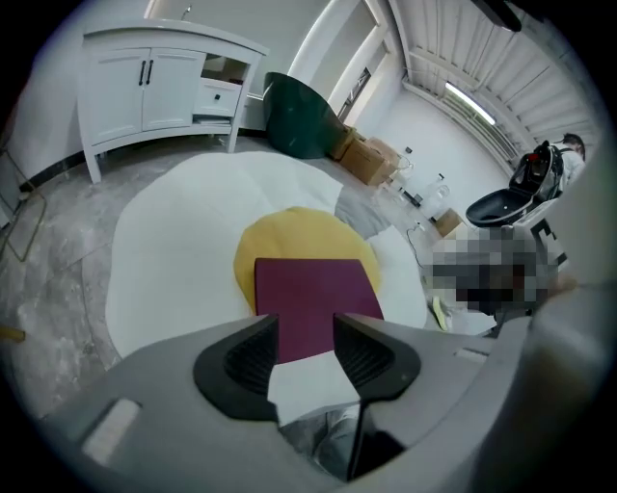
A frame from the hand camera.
- Estimate the camera's range to the spot seen at (313,295).
- roughly 216 mm
- what's the real distance the spot seen at (313,295) to the green tub seen at (299,116)
- roughly 1367 mm
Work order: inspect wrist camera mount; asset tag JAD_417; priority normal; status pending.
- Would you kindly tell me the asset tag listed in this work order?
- JAD_417
- Is it the case that the green tub seen at (299,116) is closer to the camera than the surface at (225,220)?
- no
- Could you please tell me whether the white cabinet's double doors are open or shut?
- They are shut.
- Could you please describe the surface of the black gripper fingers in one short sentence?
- The black gripper fingers have a row of ridges on them.
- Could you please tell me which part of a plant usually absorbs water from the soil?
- The roots
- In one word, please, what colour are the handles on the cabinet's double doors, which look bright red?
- Black
